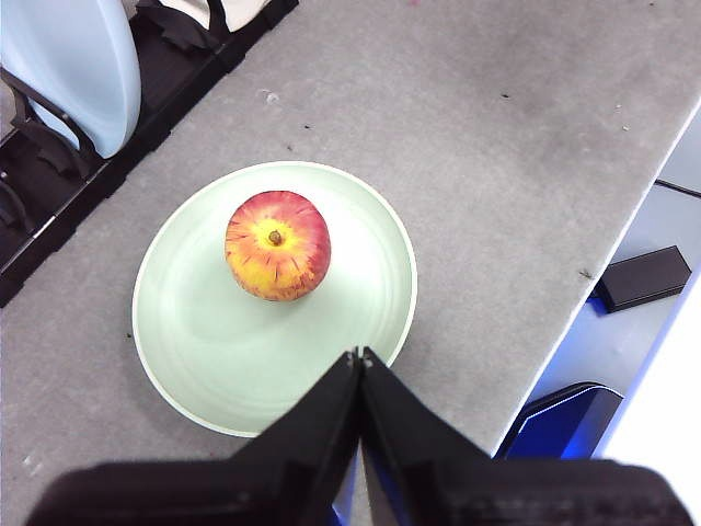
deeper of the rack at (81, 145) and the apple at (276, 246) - The rack.
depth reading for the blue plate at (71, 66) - 391 millimeters.
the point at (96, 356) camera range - 371 millimeters.
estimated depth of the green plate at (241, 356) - 347 millimeters.
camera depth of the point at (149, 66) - 461 millimeters.
